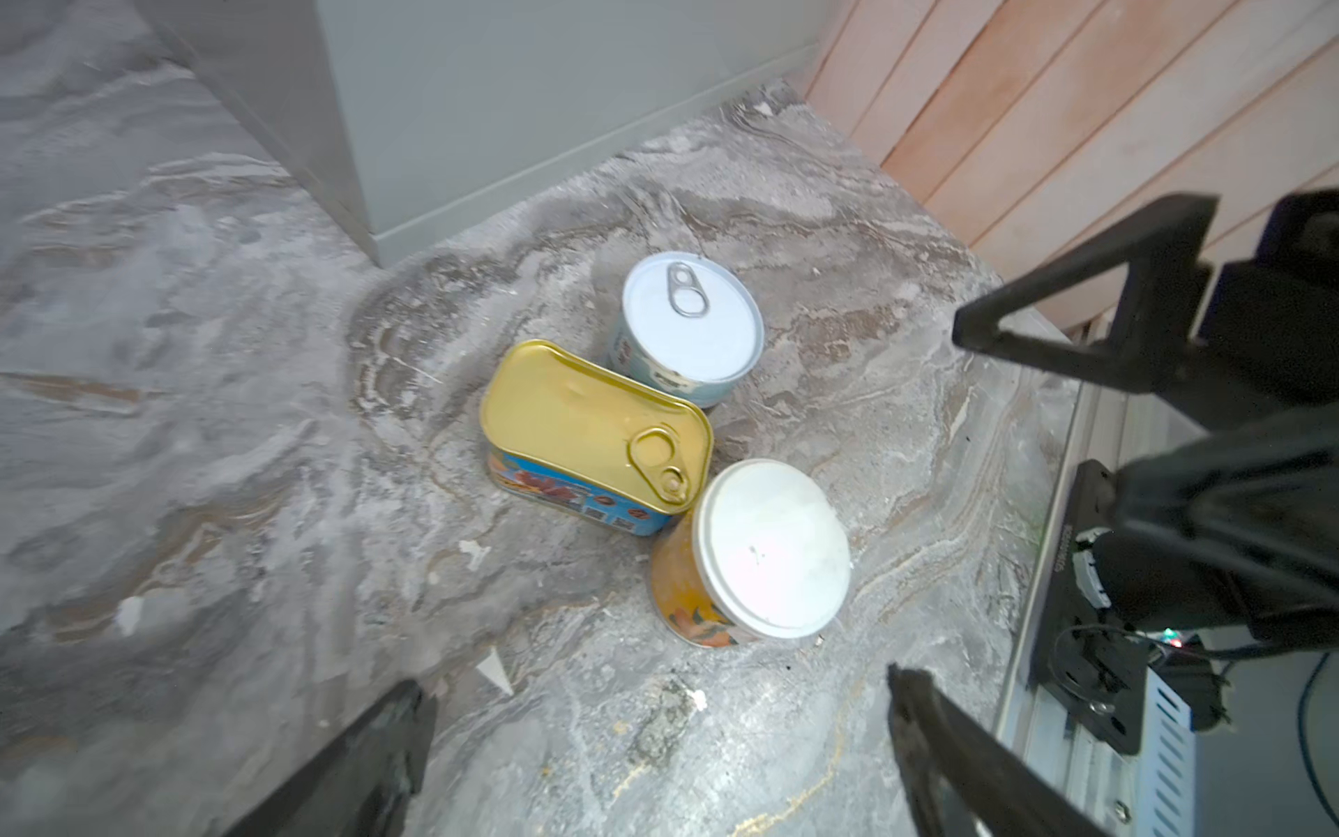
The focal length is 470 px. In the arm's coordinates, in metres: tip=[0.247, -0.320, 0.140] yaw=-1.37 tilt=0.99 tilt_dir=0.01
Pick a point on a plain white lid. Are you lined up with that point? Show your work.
Plain white lid: pixel (772, 548)
Going straight down, the gripper lands at: (565, 705)
Error right in the picture: about 0.065 m
Error up in the picture: about 0.049 m
Picture right, in the arm's axes = (cos(yaw), sin(yaw)) = (cos(-1.37), sin(-1.37)) = (0.199, -0.980)
Picture up, in the arm's axes = (-sin(yaw), cos(yaw)) = (0.980, 0.199)
Move = error right * picture right + error up * picture up = 0.065 * (0.199, -0.980) + 0.049 * (0.980, 0.199) = (0.061, -0.054) m
Goal = tip + move = (0.247, -0.320) + (0.061, -0.054) = (0.308, -0.374) m
Length of the move = sqrt(0.061^2 + (-0.054)^2) = 0.081 m
Lined up (within 0.02 m)? 0.081 >= 0.02, so no
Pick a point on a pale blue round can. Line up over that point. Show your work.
Pale blue round can: pixel (693, 319)
Going straight down, the gripper lands at: (565, 705)
Error right in the picture: about 0.042 m
Error up in the picture: about 0.160 m
Picture right, in the arm's axes = (cos(yaw), sin(yaw)) = (cos(-1.37), sin(-1.37)) = (0.199, -0.980)
Picture up, in the arm's axes = (-sin(yaw), cos(yaw)) = (0.980, 0.199)
Move = error right * picture right + error up * picture up = 0.042 * (0.199, -0.980) + 0.160 * (0.980, 0.199) = (0.165, -0.009) m
Goal = tip + move = (0.247, -0.320) + (0.165, -0.009) = (0.412, -0.329) m
Length of the move = sqrt(0.165^2 + (-0.009)^2) = 0.165 m
Lined up to begin with (within 0.02 m)? 0.165 >= 0.02, so no
